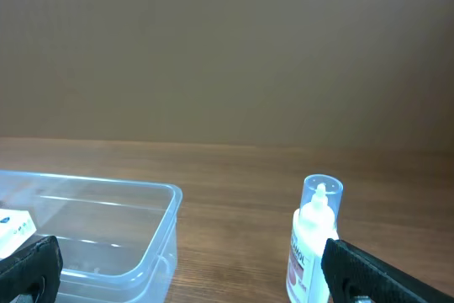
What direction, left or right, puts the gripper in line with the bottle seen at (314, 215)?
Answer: right
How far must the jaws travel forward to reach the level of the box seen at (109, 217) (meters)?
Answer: Approx. 0.200 m.
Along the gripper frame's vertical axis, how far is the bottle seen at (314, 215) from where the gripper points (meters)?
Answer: 0.071 m down.
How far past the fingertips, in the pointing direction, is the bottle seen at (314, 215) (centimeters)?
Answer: Approx. 11.0 cm.
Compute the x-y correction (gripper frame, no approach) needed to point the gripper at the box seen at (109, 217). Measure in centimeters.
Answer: 11.2 cm left; 14.4 cm down.
